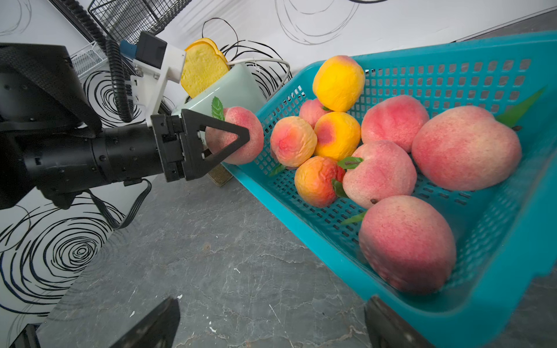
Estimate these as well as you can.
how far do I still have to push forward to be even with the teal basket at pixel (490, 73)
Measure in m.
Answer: 0.159m
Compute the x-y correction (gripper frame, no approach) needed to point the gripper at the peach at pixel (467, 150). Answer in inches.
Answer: 6.9in right, 1.0in up
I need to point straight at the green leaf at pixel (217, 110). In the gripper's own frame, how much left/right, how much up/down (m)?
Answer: 0.074m left, 0.042m up
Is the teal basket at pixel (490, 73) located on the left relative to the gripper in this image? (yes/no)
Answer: No
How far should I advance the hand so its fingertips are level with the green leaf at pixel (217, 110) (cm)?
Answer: 19.9cm
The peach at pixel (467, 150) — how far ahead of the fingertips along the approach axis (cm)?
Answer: 10.5cm
